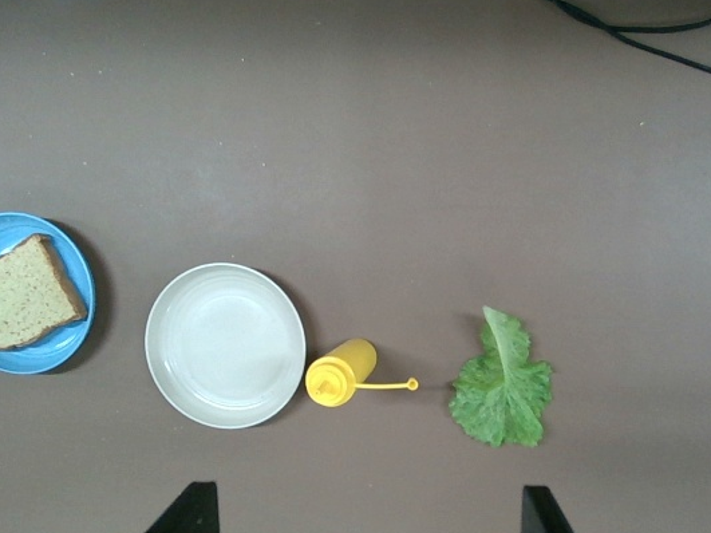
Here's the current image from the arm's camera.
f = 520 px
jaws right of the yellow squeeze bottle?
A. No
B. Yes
B
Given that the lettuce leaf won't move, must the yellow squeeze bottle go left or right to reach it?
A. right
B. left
A
